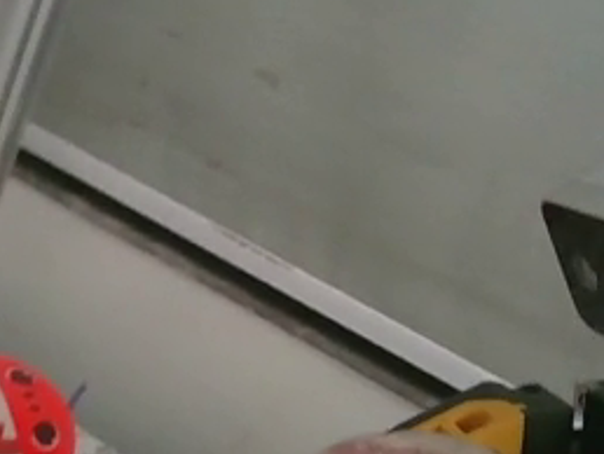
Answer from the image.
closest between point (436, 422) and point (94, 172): Point (436, 422).
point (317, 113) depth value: 876 millimeters.
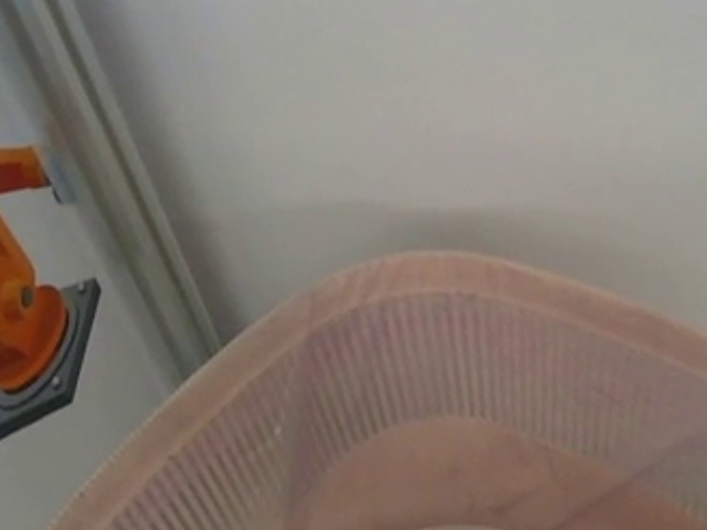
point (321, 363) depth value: 407 millimeters.
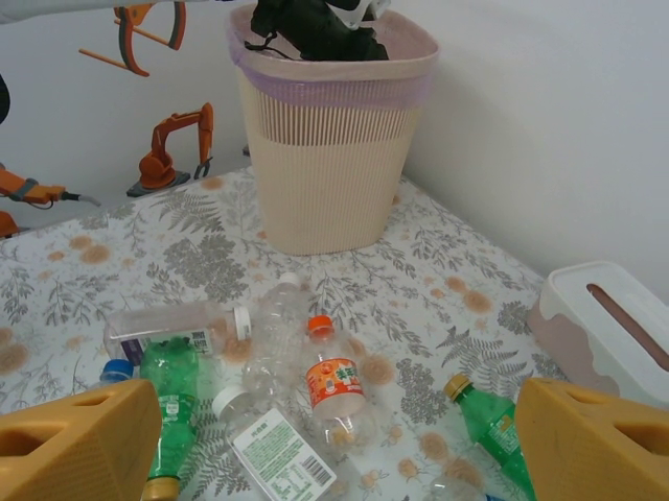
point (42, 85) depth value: 599 millimeters.
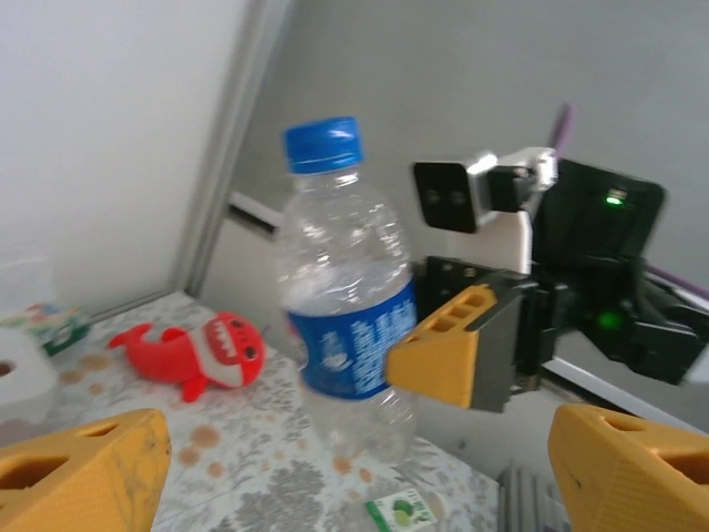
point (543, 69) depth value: 689 millimeters.
